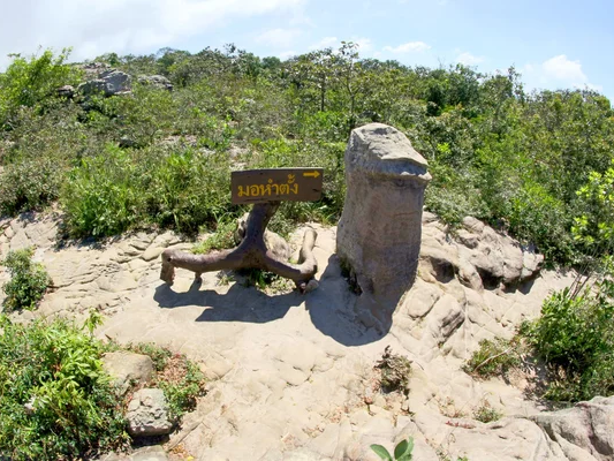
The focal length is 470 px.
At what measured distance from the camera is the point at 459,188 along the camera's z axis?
7783mm

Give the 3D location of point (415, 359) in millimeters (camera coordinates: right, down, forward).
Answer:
(1092, 1295, 4775)

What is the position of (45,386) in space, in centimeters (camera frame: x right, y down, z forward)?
(-190, 113, 341)

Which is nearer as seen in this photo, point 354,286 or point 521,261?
point 354,286

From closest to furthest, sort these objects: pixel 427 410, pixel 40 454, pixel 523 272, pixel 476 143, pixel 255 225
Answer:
pixel 40 454 < pixel 427 410 < pixel 255 225 < pixel 523 272 < pixel 476 143

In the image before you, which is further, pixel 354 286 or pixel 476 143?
pixel 476 143

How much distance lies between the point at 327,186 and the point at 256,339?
3.43 metres

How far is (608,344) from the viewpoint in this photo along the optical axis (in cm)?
499

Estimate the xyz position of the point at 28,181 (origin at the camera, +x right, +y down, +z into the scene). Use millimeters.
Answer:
(-4357, -765, 7350)

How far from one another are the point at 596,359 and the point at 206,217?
16.4 ft

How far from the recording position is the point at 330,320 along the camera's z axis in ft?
16.6

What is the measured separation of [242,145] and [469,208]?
4.69 meters

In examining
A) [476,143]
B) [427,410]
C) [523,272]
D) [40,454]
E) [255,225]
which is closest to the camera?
[40,454]

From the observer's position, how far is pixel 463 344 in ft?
17.4

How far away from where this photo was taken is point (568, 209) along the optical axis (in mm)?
7940

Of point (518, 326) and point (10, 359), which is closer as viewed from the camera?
point (10, 359)

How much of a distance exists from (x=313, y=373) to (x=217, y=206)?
124 inches

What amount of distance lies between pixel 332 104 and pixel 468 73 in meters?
5.67

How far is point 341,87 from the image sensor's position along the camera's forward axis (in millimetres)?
10366

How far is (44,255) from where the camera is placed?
247 inches

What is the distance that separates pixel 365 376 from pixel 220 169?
4074mm

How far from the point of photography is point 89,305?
529 cm

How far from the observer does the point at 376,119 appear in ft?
31.8
